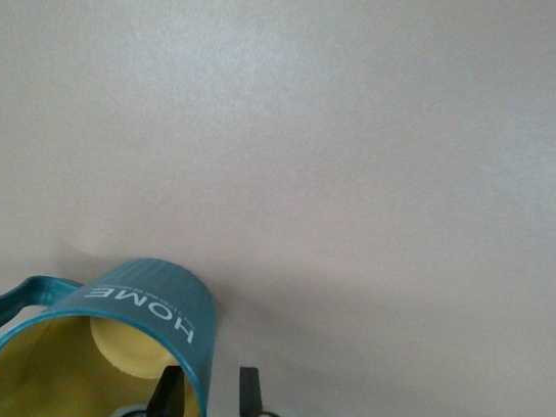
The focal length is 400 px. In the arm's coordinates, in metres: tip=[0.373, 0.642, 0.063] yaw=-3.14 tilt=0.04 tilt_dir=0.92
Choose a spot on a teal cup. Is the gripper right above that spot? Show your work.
Teal cup: pixel (149, 295)
Spot straight below the gripper: (213, 390)
Gap right in the image ≈ -0.026 m
Gap up in the image ≈ 0.041 m
Image right, in the arm's axes = (cos(yaw), sin(yaw)) = (cos(-3.14), sin(-3.14)) = (-1.000, -0.002)
Image up, in the arm's axes = (-sin(yaw), cos(yaw)) = (0.002, -1.000)
Move = gap right · image right + gap up · image up = -0.026 · (-1.000, -0.002) + 0.041 · (0.002, -1.000) = (0.026, -0.041) m
New position = tip + move = (0.373, 0.642) + (0.026, -0.041) = (0.399, 0.601) m
Length of the move = √(0.026² + (-0.041)²) = 0.049 m
Lined up (within 0.02 m)? 0.049 ≥ 0.02, so no
